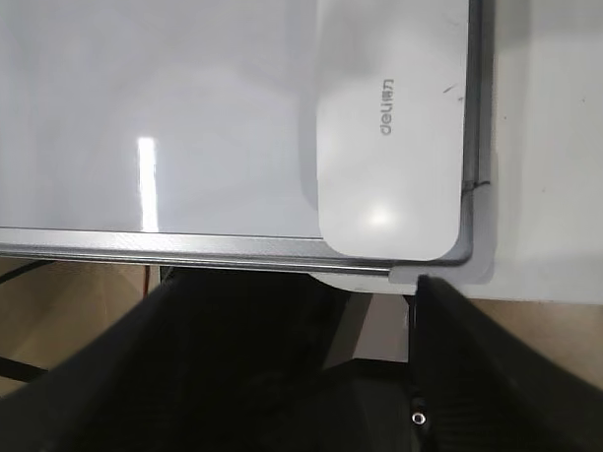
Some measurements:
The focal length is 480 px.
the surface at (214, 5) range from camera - 0.244 m
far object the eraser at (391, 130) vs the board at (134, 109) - The board
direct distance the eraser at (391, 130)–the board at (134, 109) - 0.148 m
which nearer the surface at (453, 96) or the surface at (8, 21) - The surface at (453, 96)
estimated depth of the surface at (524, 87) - 0.221 m
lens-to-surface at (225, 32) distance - 0.245 m
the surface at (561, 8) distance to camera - 0.211 m
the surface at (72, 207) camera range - 0.287 m
